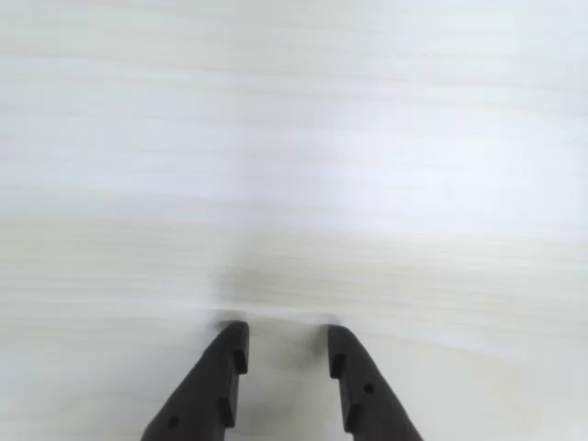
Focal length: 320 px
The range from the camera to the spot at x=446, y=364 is 4.7 inches.
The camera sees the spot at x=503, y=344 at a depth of 4.7 inches.
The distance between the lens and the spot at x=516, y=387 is 4.8 inches.
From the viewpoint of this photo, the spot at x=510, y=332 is 4.7 inches away.
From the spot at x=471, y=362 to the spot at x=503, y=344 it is 0.5 inches.
